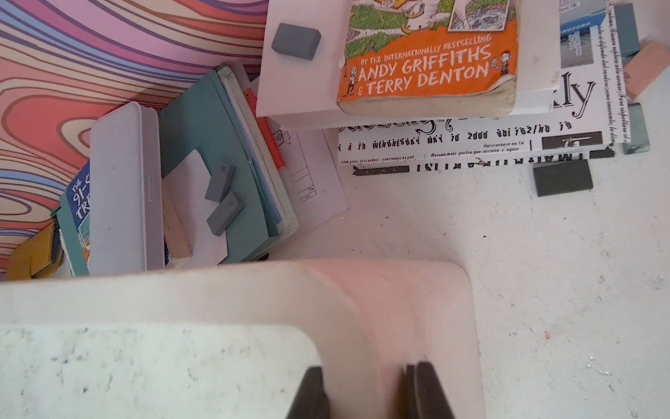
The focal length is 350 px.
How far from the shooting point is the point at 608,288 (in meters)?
0.275

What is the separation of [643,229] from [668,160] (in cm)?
6.0

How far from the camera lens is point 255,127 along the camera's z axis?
0.435 meters

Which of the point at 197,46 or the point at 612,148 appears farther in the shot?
the point at 197,46

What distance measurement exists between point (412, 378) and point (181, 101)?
1.598 feet

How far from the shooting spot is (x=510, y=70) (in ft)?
0.664

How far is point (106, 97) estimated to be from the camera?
1.503ft

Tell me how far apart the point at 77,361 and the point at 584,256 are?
0.349 meters

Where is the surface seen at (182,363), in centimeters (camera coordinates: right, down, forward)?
(-5.8, 5.5, 14.8)

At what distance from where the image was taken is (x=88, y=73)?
1.390ft

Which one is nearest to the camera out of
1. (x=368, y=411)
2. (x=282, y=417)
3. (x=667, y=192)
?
(x=368, y=411)

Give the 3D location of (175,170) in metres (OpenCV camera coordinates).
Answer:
(-0.200, -0.048, 0.473)

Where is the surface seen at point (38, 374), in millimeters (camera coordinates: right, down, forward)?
(-134, 70, 183)

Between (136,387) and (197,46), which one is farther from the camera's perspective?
(197,46)

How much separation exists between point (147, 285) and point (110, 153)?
1.295ft

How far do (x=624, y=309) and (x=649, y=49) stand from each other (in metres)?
0.213

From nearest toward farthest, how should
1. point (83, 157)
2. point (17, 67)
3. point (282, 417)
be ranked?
point (282, 417), point (17, 67), point (83, 157)

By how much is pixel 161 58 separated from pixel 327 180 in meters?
0.241

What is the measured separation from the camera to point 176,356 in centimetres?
15.0

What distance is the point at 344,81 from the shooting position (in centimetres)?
26.9

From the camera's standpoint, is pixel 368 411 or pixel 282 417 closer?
pixel 368 411

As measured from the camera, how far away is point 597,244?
28.1 cm

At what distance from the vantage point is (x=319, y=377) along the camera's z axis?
90 millimetres
